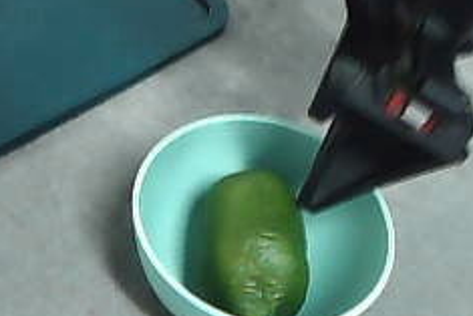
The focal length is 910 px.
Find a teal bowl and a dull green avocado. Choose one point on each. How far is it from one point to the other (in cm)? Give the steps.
Teal bowl: at (349, 236), depth: about 44.4 cm
Dull green avocado: at (256, 268), depth: about 41.4 cm
Difference across the image: about 5.0 cm
Depth difference = 44.4 - 41.4 = 3.0 cm
Total distance = sqrt(difference across the image^2 + depth difference^2) = sqrt(5.0^2 + 3.0^2) = 5.8 cm
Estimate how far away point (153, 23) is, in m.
0.571
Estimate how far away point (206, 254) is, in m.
0.436
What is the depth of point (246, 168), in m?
0.470
